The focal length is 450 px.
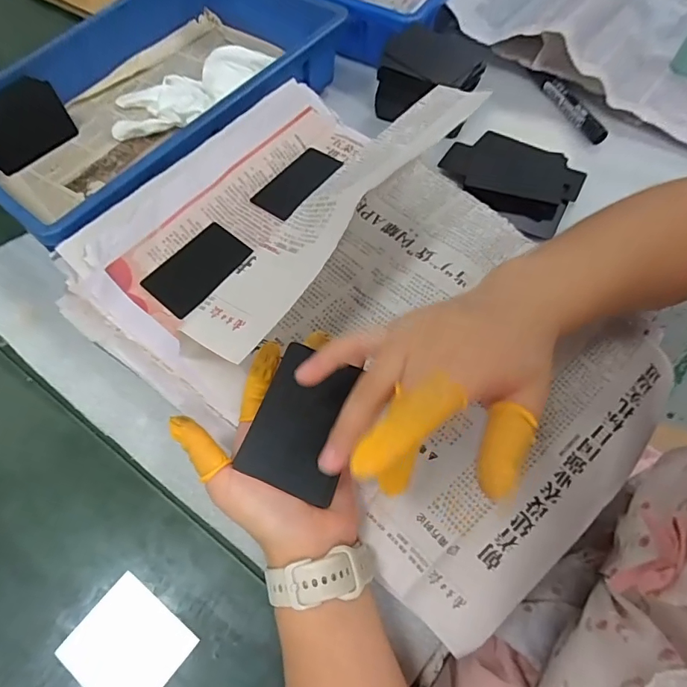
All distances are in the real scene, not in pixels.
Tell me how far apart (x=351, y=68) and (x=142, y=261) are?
1.185 ft

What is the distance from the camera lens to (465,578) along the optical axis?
0.270 m

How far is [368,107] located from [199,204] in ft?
0.806

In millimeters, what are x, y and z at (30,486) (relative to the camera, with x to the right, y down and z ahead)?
(-241, 110, 306)

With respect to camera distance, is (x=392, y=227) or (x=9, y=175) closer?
(x=392, y=227)

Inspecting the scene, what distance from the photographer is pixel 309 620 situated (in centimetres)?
22.2

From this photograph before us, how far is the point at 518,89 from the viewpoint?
56.4 centimetres

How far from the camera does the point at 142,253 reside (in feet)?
1.209

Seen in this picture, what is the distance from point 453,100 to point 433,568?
0.324 m

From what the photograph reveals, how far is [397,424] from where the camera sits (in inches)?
7.54

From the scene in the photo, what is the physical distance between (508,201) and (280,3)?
1.071 feet

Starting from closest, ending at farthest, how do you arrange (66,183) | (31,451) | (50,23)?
(31,451)
(66,183)
(50,23)

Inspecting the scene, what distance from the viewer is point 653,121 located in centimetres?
51.8

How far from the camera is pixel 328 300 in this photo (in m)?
0.359

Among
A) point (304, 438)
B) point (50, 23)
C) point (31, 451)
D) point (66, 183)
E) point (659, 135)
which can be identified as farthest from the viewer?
point (50, 23)

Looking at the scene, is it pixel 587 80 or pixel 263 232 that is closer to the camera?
pixel 263 232

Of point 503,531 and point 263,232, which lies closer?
point 503,531

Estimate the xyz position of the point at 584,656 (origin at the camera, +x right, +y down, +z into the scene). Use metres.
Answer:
(0.123, 0.164, 0.234)

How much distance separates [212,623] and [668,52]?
727 millimetres

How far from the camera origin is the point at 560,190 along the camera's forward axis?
0.472m

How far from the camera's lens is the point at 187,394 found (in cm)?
32.6

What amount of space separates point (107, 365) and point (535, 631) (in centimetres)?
40.7

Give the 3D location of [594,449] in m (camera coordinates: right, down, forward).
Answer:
(0.164, 0.074, 0.323)
